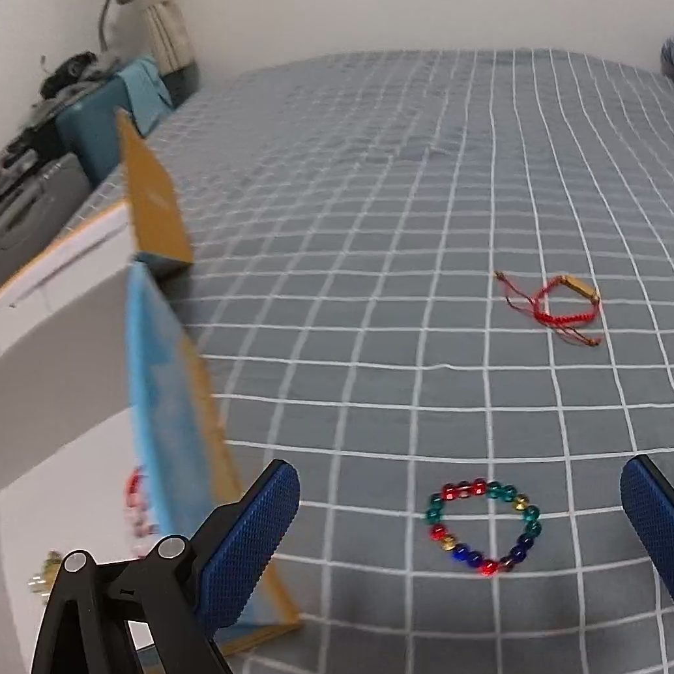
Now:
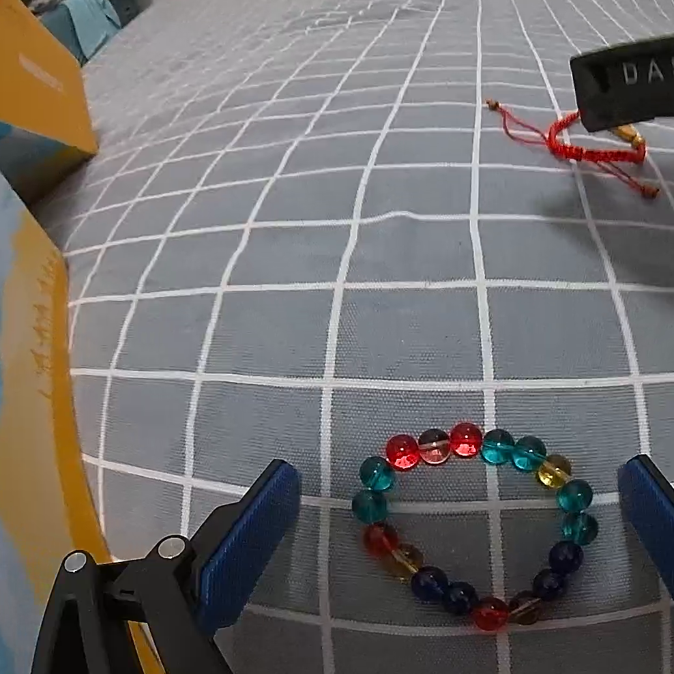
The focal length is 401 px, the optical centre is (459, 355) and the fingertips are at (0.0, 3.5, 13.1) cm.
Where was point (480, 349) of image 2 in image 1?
[486, 443]
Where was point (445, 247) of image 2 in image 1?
[469, 386]
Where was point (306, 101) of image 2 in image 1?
[371, 257]
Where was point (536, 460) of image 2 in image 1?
[512, 496]
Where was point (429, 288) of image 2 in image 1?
[461, 411]
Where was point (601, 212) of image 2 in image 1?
[560, 359]
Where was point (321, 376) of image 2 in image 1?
[407, 454]
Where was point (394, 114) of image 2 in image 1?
[436, 282]
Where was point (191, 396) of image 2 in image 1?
[332, 463]
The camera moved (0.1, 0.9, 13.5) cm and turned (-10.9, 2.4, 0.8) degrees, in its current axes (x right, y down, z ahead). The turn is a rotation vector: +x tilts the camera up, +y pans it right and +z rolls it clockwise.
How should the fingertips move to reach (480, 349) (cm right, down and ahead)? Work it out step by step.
In image 1: (486, 443)
Lens distortion: too large to triangulate
Depth by eye: about 12.9 cm
Right of the camera = (x - centre x) * depth / focal length = (480 - 459) * 12.9 / 401 = 0.7 cm
Down from the camera = (y - centre y) * depth / focal length = (349 - 355) * 12.9 / 401 = -0.2 cm
From the fingertips = (right, down, depth) - fingertips = (0.7, -0.2, 12.9) - (0.0, 3.5, 13.1) = (0.7, -3.7, -0.2) cm
Would the fingertips close on that exact spot? no
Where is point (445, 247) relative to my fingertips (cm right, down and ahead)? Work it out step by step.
In image 1: (469, 386)
Lens distortion: small
Without the rotation = (469, 386) rotated by (10.9, -2.4, -0.8) degrees = (452, 309)
Shift in y = 309 - 247 = 62 px
Pixels from centre = 309 - 355 = -46 px
Depth = (focal length * move down - pixels from centre * move ahead) / shift = (401 * 0.9 - (-46) * 13.5) / 62 = (360.9 - (-621)) / 62 = 981.9 / 62 = 15.8 cm
Right of the camera: about -0.6 cm
Down from the camera: about -4.4 cm
From the fingertips = (right, down, depth) - fingertips = (-0.6, -4.4, 15.8) - (0.0, 3.5, 13.1) = (-0.6, -7.9, 2.7) cm
Would the fingertips close on that exact spot? no
